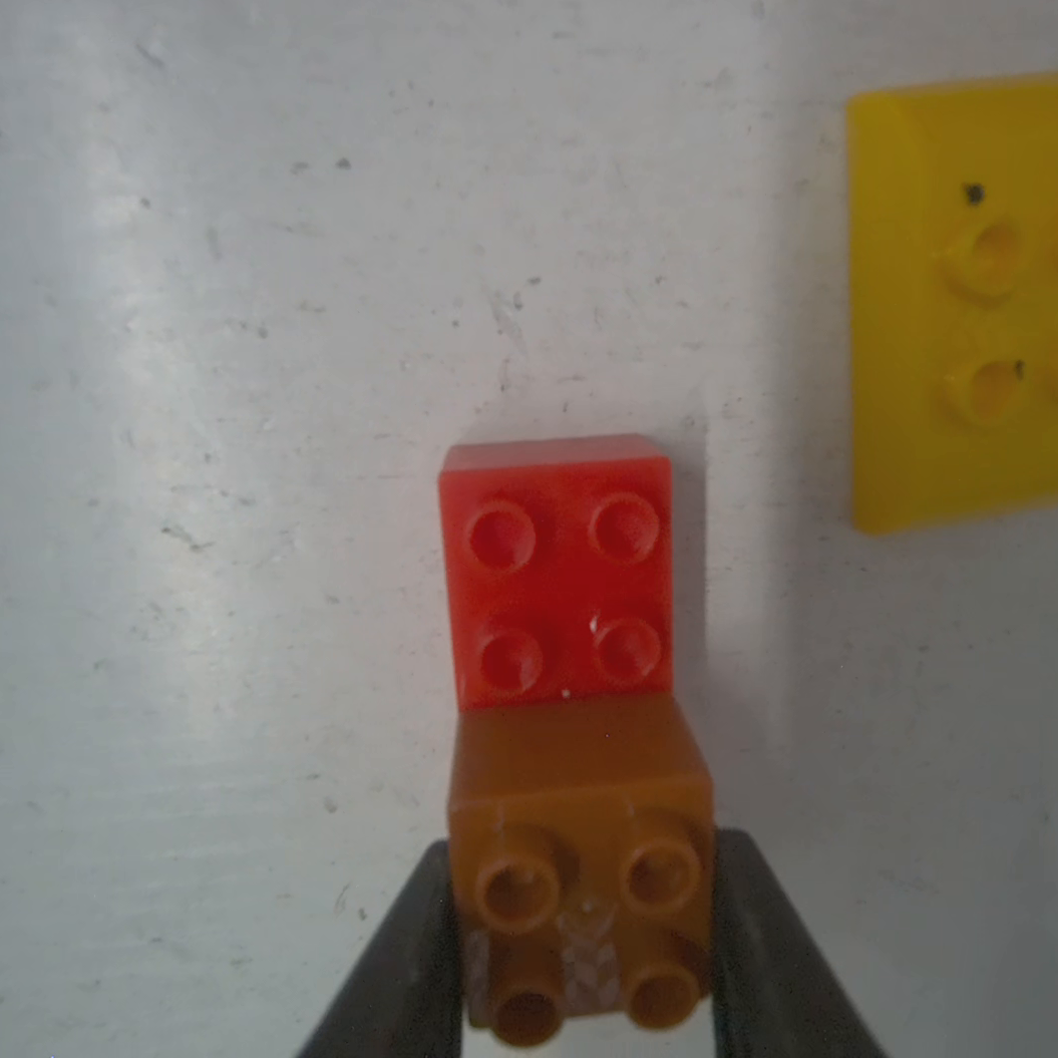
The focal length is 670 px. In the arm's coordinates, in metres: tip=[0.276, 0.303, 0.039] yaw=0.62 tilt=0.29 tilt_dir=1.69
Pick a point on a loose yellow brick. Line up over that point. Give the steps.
Loose yellow brick: at (992, 303)
Where the gripper would land: (560, 865)
Offset right in the image ≈ 0.059 m
Offset up in the image ≈ 0.072 m
Image right, in the arm's axes = (cos(yaw), sin(yaw)) = (cos(0.62), sin(0.62)) = (0.814, 0.581)
Image up, in the arm's axes = (-sin(yaw), cos(yaw)) = (-0.581, 0.814)
Move = offset right × image right + offset up × image up = 0.059 × (0.814, 0.581) + 0.072 × (-0.581, 0.814) = (0.006, 0.093) m
Goal = tip + move = (0.276, 0.303) + (0.006, 0.093) = (0.282, 0.396) m
Distance to move = √(0.006² + 0.093²) = 0.093 m
Already lined up (within 0.02 m)? 0.093 ≥ 0.02, so no
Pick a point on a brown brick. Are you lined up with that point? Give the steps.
Brown brick: at (576, 794)
Where the gripper would land: (560, 865)
Offset right in the image ≈ -0.001 m
Offset up in the image ≈ 0.019 m
Image right, in the arm's axes = (cos(yaw), sin(yaw)) = (cos(0.62), sin(0.62)) = (0.814, 0.581)
Image up, in the arm's axes = (-sin(yaw), cos(yaw)) = (-0.581, 0.814)
Move = offset right × image right + offset up × image up = -0.001 × (0.814, 0.581) + 0.019 × (-0.581, 0.814) = (-0.012, 0.015) m
Goal = tip + move = (0.276, 0.303) + (-0.012, 0.015) = (0.264, 0.318) m
Distance to move = √((-0.012)² + 0.015²) = 0.019 m
Lined up (within 0.02 m)? 0.019 < 0.02, so yes
